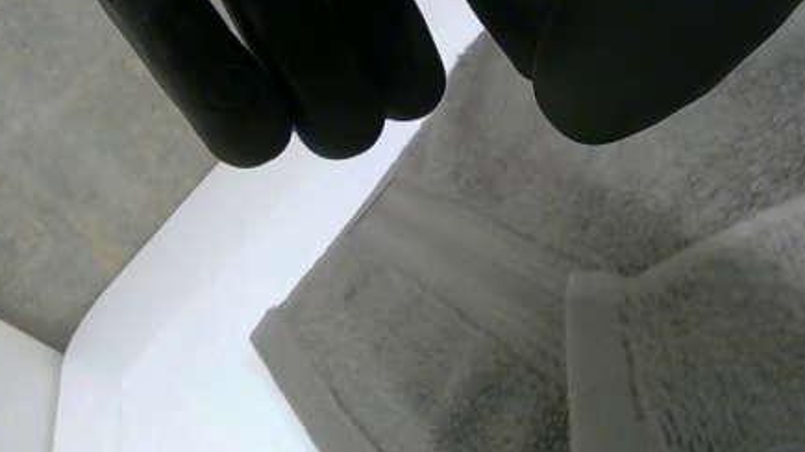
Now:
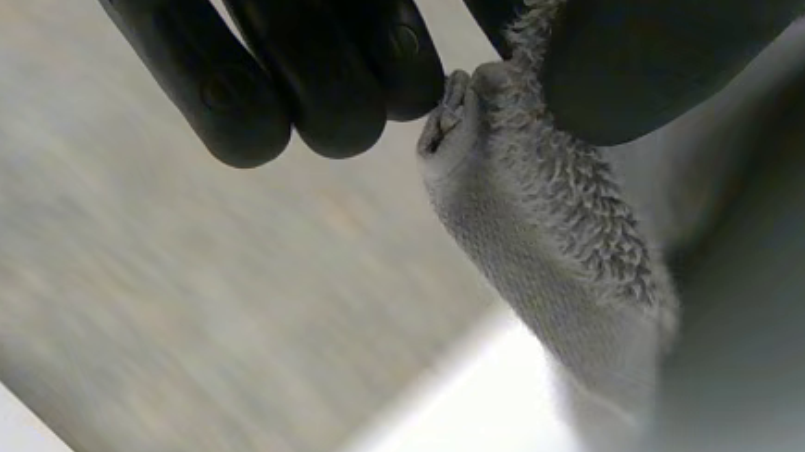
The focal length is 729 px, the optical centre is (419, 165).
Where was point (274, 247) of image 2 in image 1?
[50, 23]
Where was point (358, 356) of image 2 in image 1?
[160, 127]
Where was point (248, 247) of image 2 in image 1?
[21, 25]
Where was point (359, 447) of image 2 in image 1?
[176, 212]
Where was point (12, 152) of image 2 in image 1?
out of view
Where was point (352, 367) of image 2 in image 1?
[156, 138]
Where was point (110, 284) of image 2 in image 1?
out of view
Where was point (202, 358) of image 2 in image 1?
out of view
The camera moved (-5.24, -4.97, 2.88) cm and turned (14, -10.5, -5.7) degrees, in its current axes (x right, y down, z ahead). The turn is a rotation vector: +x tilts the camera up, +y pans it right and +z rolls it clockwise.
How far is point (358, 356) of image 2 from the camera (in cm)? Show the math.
In image 1: (160, 127)
Lens distortion: small
Without the rotation = (160, 127) rotated by (-14, 10.5, 5.7) degrees = (297, 286)
Parallax in y = 286 - 356 = -70 px
Pixels from centre = 286 - 165 = 121 px
Depth = (focal length × move down - pixels from centre × move ahead) / parallax = (729 × (-4.97) - 121 × 2.88) / (-70) = (-3623.13 - 348.48) / (-70) = -3971.61 / (-70) = 56.7 cm
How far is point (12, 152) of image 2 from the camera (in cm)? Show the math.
In image 1: out of view, so can't triangulate
Depth by eye ≈ 48.9 cm
